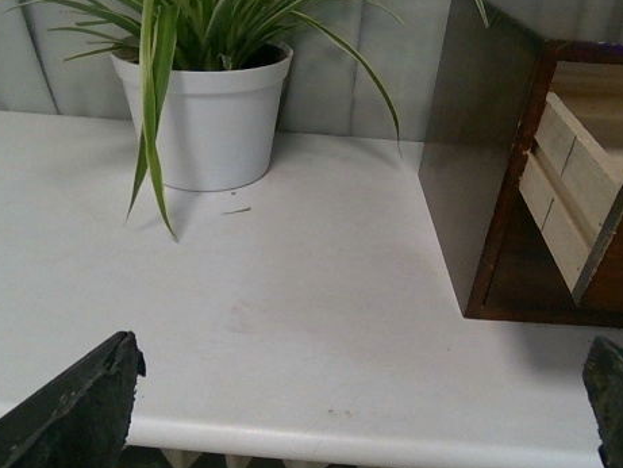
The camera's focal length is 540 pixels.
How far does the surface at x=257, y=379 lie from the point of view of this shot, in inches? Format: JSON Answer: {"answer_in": 13.7}
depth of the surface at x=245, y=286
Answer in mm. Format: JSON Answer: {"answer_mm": 433}
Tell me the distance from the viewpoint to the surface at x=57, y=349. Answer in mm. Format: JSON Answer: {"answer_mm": 361}
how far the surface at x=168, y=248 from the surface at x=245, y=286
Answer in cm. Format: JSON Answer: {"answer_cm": 8.6}
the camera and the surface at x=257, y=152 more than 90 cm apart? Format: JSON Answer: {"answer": false}
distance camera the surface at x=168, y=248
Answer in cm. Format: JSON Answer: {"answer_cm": 47.0}
